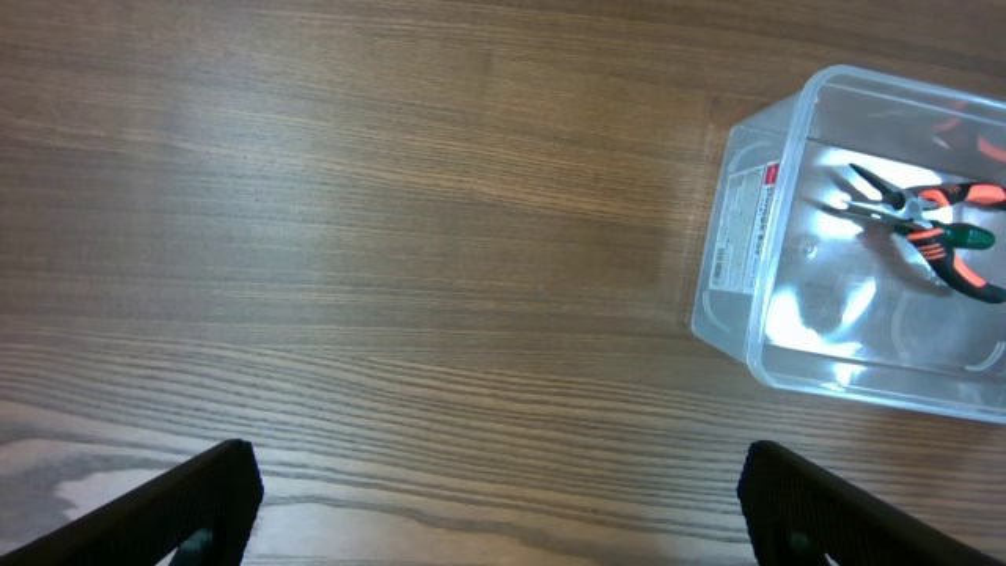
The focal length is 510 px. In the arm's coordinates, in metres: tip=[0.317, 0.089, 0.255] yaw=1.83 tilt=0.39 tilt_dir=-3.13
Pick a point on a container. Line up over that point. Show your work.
Container: pixel (826, 305)
Going straight down, the gripper lands at: (463, 301)
Gap right in the picture: about 0.284 m
Gap up in the picture: about -0.005 m
Picture right, in the arm's axes = (cos(yaw), sin(yaw)) = (cos(1.83), sin(1.83)) = (-0.256, 0.967)
Picture up, in the arm's axes = (-sin(yaw), cos(yaw)) = (-0.967, -0.256)
Move = gap right * picture right + gap up * picture up = 0.284 * (-0.256, 0.967) + (-0.005) * (-0.967, -0.256) = (-0.068, 0.276) m
Target = tip + move = (0.317, 0.089) + (-0.068, 0.276) = (0.249, 0.365) m
Distance to move = sqrt((-0.068)^2 + 0.276^2) = 0.284 m
Lined up before moving (within 0.02 m)? 0.284 >= 0.02, so no
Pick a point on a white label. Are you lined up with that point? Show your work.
White label: pixel (748, 195)
Going straight down, the gripper lands at: (463, 301)
Gap right in the picture: about 0.182 m
Gap up in the picture: about 0.074 m
Picture right, in the arm's axes = (cos(yaw), sin(yaw)) = (cos(1.83), sin(1.83)) = (-0.256, 0.967)
Picture up, in the arm's axes = (-sin(yaw), cos(yaw)) = (-0.967, -0.256)
Move = gap right * picture right + gap up * picture up = 0.182 * (-0.256, 0.967) + 0.074 * (-0.967, -0.256) = (-0.118, 0.157) m
Target = tip + move = (0.317, 0.089) + (-0.118, 0.157) = (0.199, 0.246) m
Distance to move = sqrt((-0.118)^2 + 0.157^2) = 0.196 m
Lined up (within 0.02 m)? 0.196 >= 0.02, so no
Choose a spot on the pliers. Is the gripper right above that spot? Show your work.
Pliers: pixel (934, 236)
Going straight down, the gripper lands at: (463, 301)
Gap right in the picture: about 0.357 m
Gap up in the picture: about 0.050 m
Picture right, in the arm's axes = (cos(yaw), sin(yaw)) = (cos(1.83), sin(1.83)) = (-0.256, 0.967)
Picture up, in the arm's axes = (-sin(yaw), cos(yaw)) = (-0.967, -0.256)
Move = gap right * picture right + gap up * picture up = 0.357 * (-0.256, 0.967) + 0.050 * (-0.967, -0.256) = (-0.140, 0.332) m
Target = tip + move = (0.317, 0.089) + (-0.140, 0.332) = (0.177, 0.421) m
Distance to move = sqrt((-0.140)^2 + 0.332^2) = 0.360 m
Lined up (within 0.02 m)? 0.360 >= 0.02, so no
